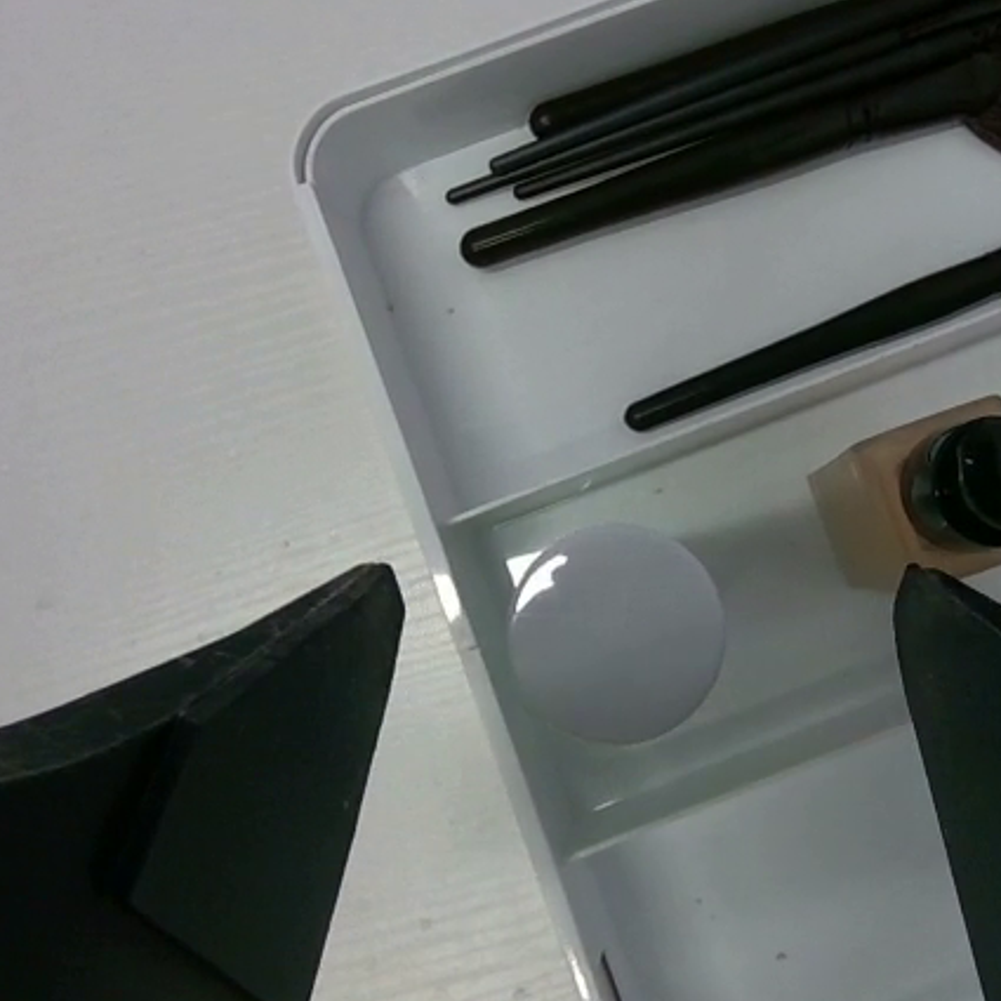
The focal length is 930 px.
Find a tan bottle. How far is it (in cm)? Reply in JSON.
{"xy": [957, 491], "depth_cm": 15.2}
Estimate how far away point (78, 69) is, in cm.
26.5
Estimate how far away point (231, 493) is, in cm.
24.9
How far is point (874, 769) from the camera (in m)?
0.23
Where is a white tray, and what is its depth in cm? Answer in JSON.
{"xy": [752, 863], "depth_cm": 23.1}
